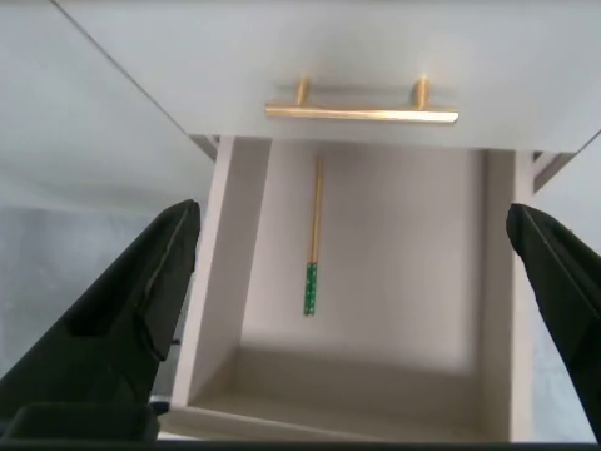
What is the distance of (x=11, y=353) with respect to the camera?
105.5cm

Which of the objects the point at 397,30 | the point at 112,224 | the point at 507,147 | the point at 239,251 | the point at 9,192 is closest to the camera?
the point at 397,30

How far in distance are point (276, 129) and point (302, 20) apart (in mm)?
147

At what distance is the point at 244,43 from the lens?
26.4cm

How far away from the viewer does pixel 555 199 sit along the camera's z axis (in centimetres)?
48.0

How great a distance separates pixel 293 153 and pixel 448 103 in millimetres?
291

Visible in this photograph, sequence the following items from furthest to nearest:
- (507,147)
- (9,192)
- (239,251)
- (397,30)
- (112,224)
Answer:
1. (112,224)
2. (9,192)
3. (239,251)
4. (507,147)
5. (397,30)

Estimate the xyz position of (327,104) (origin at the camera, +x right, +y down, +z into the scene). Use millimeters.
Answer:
(22, -97, 327)

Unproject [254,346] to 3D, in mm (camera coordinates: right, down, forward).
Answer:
(-60, 159, 541)

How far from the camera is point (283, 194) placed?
56.2cm

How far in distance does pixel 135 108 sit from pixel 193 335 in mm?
225

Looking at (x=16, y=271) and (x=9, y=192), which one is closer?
(x=9, y=192)

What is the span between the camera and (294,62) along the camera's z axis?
0.910 ft

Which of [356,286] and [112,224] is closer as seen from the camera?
[356,286]

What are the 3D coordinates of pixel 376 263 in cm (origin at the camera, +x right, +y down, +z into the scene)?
(9.8, 4.9, 52.3)

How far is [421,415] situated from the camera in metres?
0.49

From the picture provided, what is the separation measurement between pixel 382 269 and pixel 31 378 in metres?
0.48

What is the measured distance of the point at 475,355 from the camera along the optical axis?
480 mm

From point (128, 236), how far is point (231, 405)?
2.197 feet

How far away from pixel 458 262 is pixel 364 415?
22.0 cm

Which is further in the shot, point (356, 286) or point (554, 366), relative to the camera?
point (554, 366)

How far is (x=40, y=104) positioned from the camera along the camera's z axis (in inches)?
15.03

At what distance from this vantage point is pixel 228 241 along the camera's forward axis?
472 millimetres
